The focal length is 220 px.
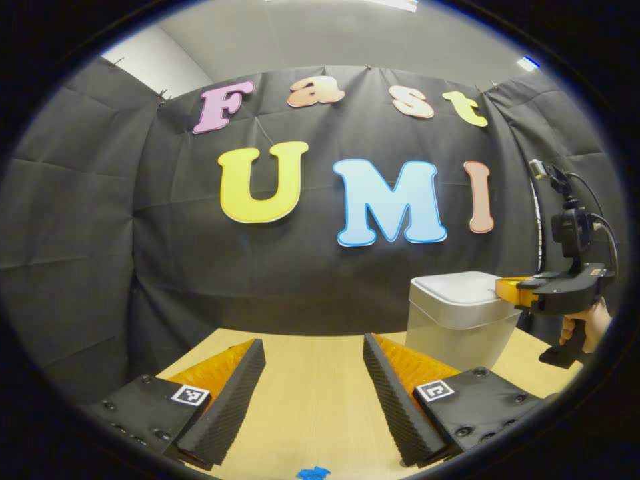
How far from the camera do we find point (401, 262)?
0.72 metres

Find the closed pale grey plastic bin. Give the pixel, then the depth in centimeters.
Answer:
(463, 319), 28.2 centimeters

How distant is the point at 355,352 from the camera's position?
2.029 feet

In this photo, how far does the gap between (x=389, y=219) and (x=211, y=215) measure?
0.66 meters

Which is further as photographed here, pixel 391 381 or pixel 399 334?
pixel 399 334

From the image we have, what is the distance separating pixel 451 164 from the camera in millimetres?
716

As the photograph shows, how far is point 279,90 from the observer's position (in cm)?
73.5

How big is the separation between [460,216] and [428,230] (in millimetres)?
173

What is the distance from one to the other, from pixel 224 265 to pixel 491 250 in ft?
3.64

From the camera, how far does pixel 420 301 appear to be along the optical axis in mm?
413

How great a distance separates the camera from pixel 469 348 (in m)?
0.28

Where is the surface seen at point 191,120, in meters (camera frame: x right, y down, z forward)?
(-0.620, -0.680, 0.748)

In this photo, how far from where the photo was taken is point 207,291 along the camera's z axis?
74.8 cm

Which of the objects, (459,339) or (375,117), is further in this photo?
(375,117)

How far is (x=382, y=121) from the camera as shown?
28.49 inches

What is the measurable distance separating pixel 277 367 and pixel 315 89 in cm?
122.4

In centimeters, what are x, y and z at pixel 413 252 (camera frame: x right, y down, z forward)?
(33.7, 4.8, 71.9)

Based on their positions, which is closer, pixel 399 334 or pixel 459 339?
pixel 459 339
